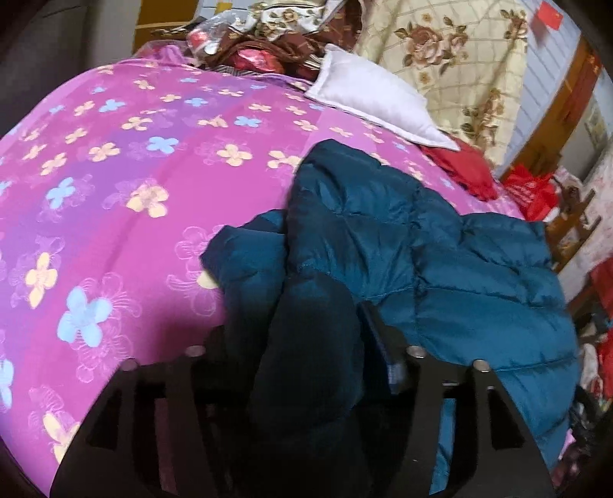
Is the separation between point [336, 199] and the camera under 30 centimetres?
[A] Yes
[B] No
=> A
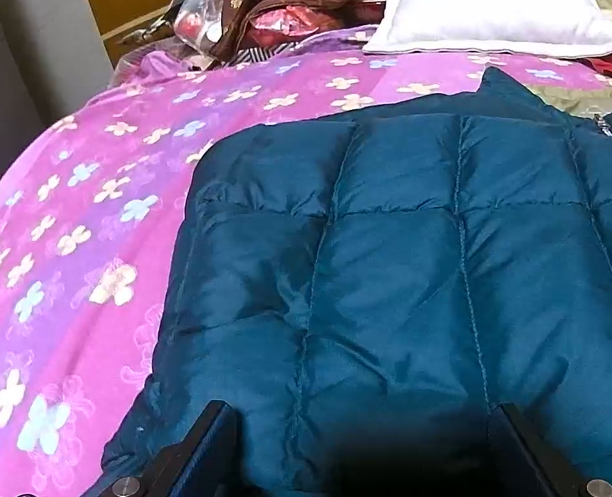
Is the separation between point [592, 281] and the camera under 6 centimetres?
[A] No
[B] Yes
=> A
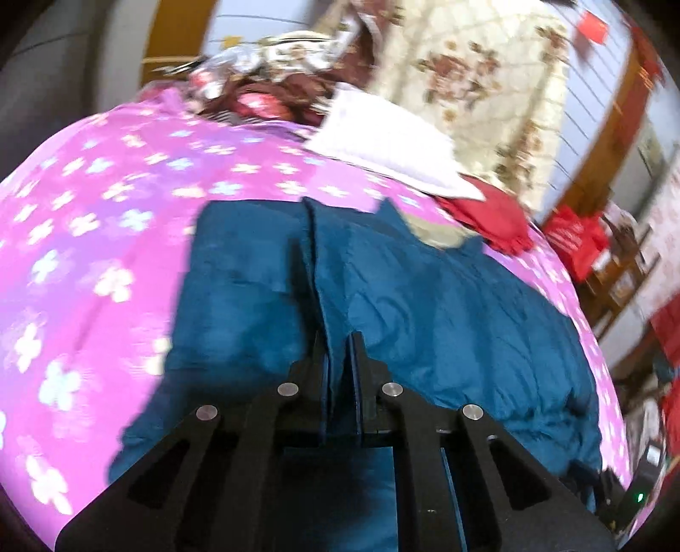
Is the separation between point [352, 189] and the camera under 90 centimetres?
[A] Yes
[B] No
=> A
